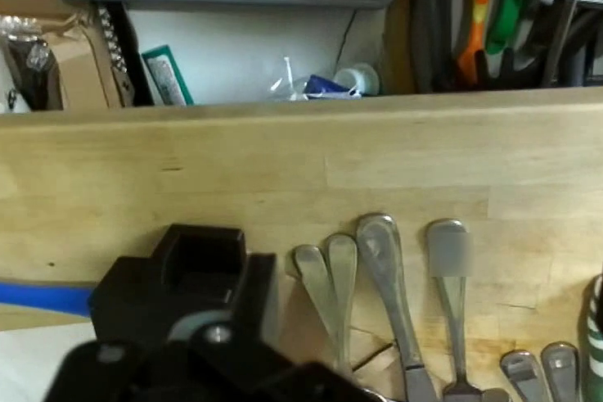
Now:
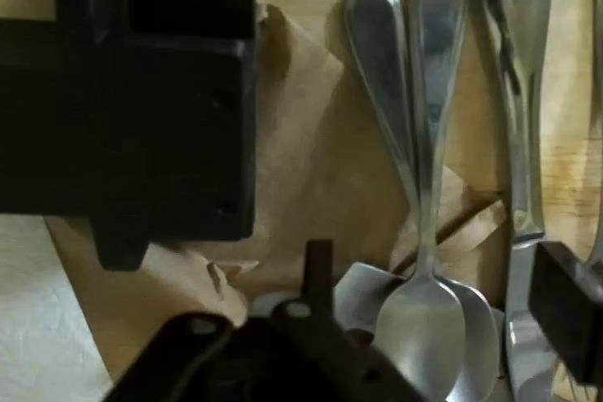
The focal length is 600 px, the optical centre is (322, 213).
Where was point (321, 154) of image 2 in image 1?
[287, 319]
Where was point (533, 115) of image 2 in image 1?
[403, 305]
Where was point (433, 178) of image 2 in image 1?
[344, 337]
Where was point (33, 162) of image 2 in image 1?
[138, 338]
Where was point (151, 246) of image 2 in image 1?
hidden
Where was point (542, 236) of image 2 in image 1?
[423, 366]
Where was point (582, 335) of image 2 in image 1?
on the gripper
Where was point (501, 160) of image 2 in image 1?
[392, 324]
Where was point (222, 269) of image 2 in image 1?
hidden
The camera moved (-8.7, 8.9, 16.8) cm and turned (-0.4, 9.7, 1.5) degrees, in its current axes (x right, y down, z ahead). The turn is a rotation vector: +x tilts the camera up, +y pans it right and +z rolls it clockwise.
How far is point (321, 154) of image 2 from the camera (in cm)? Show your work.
In image 1: (287, 319)
Lens distortion: small
Corrected for the turn = (287, 319) rotated by (0.4, -9.7, -1.5) degrees = (186, 319)
Disparity in y = 319 - 154 = 165 px
Pixels from centre = 319 - 213 = 106 px
Depth = (focal length × move down - pixels from centre × move ahead) / disparity = (600 × 8.9 - 106 × 16.8) / 165 = (5340 - 1780.8) / 165 = 3559.2 / 165 = 21.6 cm
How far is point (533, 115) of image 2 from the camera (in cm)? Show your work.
In image 1: (403, 305)
Lens distortion: small
Corrected for the turn = (403, 305) rotated by (0.4, -9.7, -1.5) degrees = (303, 299)
Disparity in x = 303 - 533 = -230 px
Pixels from centre = 303 - 322 = -19 px
Depth = (focal length × move right - pixels from centre × move ahead) / disparity = (600 × (-8.7) - (-19) × 16.8) / (-230) = (-5220 - (-319.2)) / (-230) = -4900.8 / (-230) = 21.3 cm
